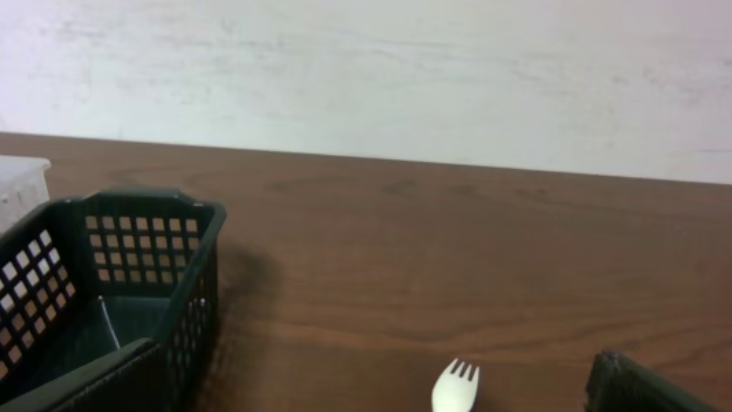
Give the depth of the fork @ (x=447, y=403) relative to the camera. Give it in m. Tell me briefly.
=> The fork @ (x=447, y=403) is at a depth of 0.278 m.
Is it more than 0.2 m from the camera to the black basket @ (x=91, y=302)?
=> yes
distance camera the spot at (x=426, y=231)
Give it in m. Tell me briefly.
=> From where the picture was taken, the spot at (x=426, y=231) is about 0.467 m away.
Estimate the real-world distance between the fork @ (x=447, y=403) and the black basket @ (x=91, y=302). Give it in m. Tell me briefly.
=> Measured in 3D, the distance from the fork @ (x=447, y=403) to the black basket @ (x=91, y=302) is 0.274 m.
